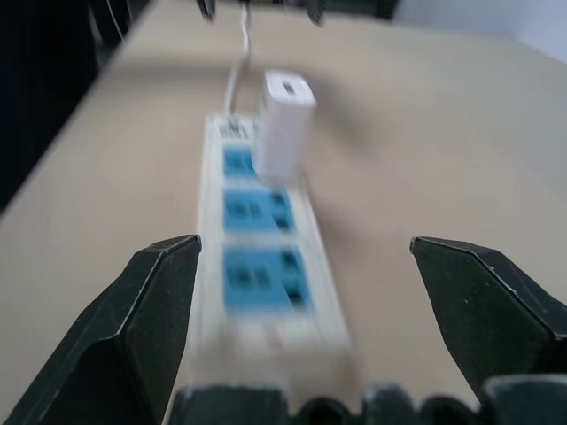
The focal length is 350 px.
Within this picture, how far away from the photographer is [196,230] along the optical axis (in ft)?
0.658

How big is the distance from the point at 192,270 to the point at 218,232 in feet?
0.235

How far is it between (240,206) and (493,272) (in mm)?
130

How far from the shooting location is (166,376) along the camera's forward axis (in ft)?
0.239

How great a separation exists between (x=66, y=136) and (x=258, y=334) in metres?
0.228

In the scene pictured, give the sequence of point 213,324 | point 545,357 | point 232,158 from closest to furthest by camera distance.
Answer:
1. point 545,357
2. point 213,324
3. point 232,158

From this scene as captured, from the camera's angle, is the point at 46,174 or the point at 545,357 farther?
the point at 46,174

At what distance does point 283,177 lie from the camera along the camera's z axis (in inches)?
7.92

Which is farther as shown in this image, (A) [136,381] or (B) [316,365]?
(B) [316,365]

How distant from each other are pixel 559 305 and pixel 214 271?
11.7cm

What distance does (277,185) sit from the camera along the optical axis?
0.200m

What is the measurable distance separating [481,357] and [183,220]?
167mm

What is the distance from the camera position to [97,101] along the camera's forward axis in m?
0.312

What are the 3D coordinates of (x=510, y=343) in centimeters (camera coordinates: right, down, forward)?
(4.3, 2.5, 6.4)

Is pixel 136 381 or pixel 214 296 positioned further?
pixel 214 296

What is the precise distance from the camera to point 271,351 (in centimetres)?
12.9

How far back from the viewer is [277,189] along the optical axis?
0.647ft

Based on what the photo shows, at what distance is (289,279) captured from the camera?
0.501ft

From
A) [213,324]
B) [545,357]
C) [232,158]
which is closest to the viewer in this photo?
[545,357]

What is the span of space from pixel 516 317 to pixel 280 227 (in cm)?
12.1

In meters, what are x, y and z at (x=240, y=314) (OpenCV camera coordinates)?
(-0.015, 0.040, 0.135)

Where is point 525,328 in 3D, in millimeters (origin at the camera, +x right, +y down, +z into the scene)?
(44, 21, 61)

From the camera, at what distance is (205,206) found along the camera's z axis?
0.178 metres
